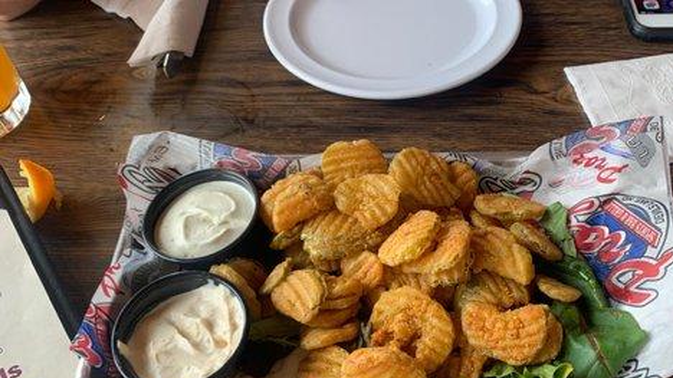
| the second dipping sauce cup near (197, 211) breadth | 5.7 centimeters |
| the mixed green garnish depth | 46.9 centimeters |
